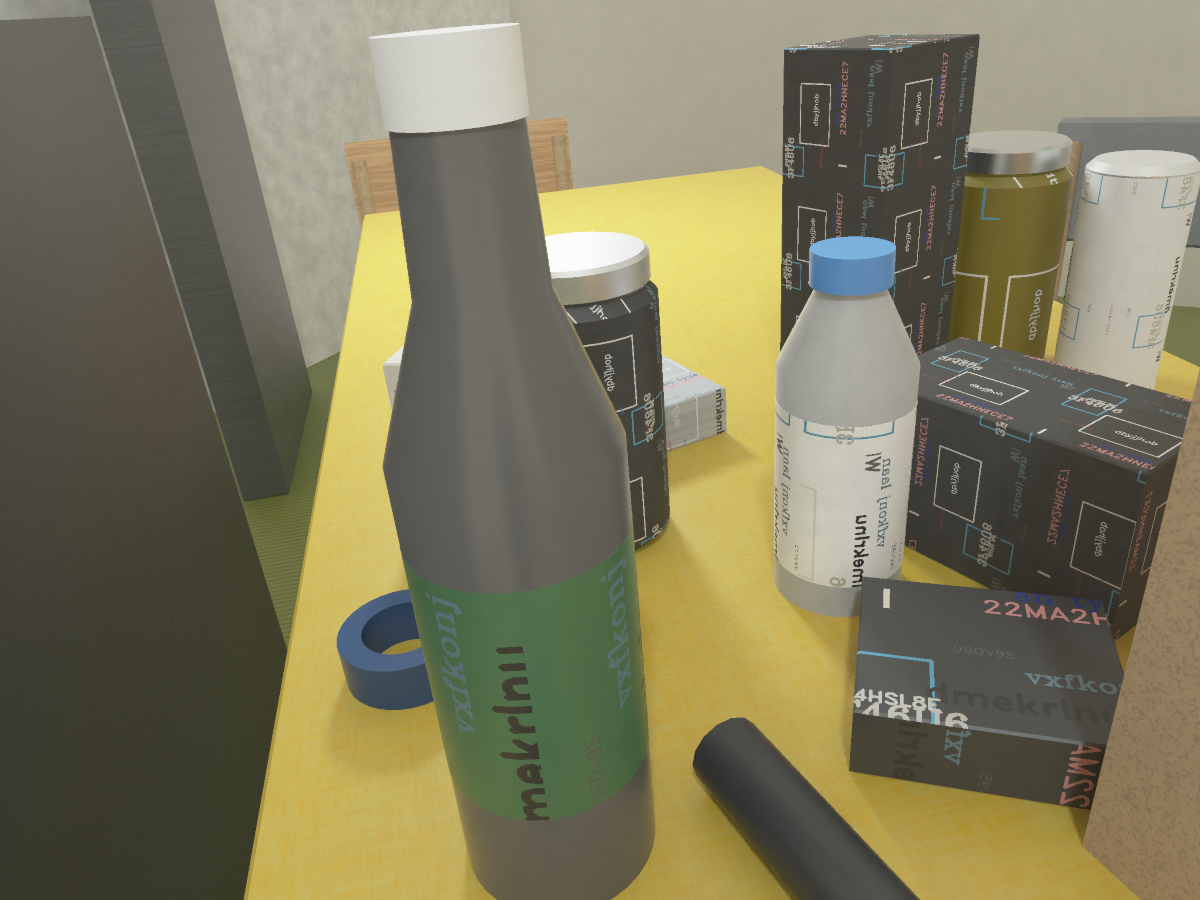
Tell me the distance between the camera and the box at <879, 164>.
45.0 cm
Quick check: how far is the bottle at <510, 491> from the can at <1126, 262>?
41.2 cm
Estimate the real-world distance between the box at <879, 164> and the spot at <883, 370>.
17.9 cm
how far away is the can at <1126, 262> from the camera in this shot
46.4 cm
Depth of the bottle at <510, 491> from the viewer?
19.4 cm
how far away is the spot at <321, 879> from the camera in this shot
27.5 cm
